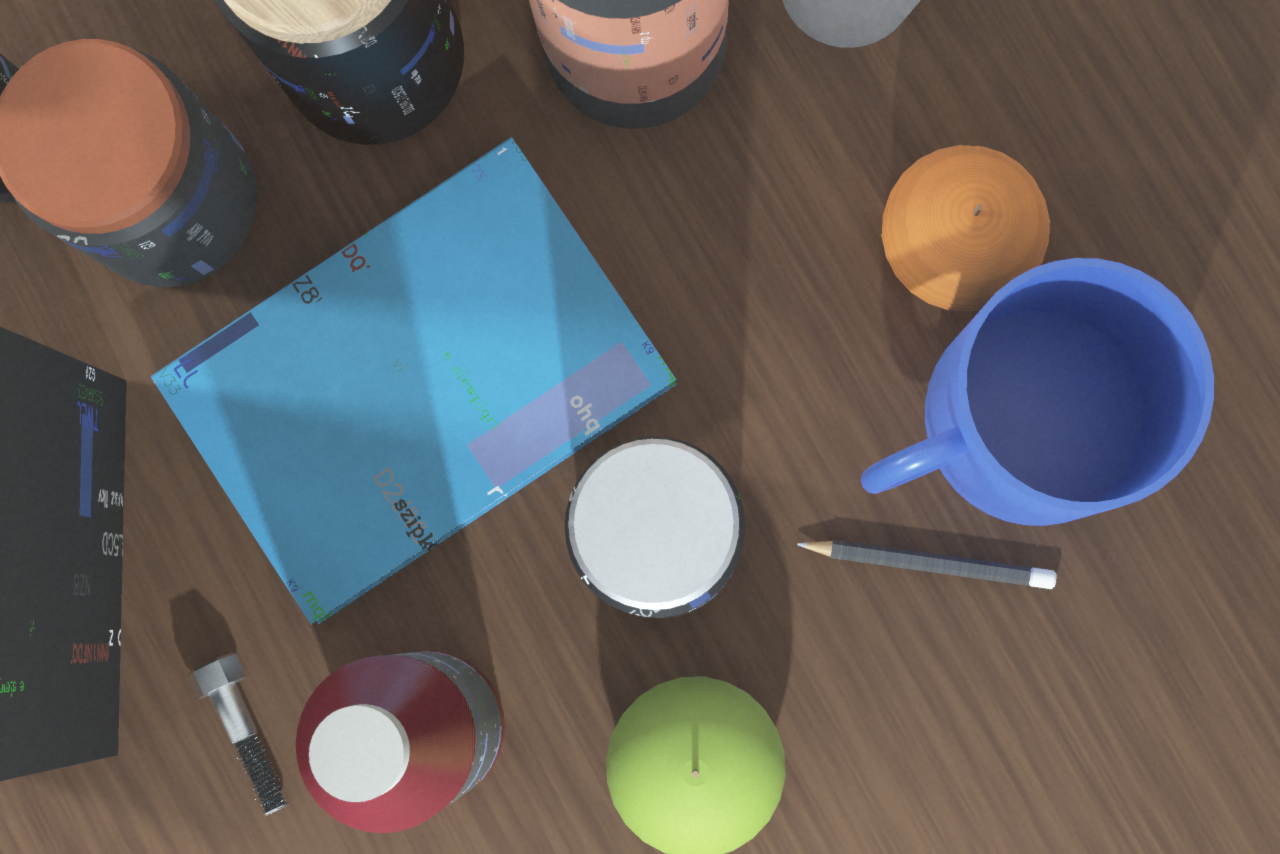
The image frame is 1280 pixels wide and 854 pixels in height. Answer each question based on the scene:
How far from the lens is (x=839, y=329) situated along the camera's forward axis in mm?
811

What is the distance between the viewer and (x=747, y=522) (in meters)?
0.805

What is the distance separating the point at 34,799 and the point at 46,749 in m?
0.099

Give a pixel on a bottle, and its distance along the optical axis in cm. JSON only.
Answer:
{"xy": [398, 738], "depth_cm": 62.8}

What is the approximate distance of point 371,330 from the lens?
0.800 meters

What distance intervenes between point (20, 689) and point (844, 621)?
1.038ft

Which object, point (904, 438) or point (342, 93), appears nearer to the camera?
point (342, 93)

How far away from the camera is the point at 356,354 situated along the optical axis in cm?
79.9

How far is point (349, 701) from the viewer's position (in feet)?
2.152

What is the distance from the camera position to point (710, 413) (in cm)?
81.0

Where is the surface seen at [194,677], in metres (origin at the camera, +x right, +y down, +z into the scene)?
(-0.176, 0.099, 0.788)

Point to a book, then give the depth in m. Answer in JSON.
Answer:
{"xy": [413, 381], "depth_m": 0.798}

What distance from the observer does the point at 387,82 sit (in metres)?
0.743

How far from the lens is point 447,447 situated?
0.794 metres

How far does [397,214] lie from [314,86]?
86 millimetres

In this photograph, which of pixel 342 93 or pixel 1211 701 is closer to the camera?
pixel 342 93

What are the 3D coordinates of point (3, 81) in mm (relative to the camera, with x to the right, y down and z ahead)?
(-240, -130, 752)

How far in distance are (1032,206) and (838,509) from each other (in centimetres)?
14.3
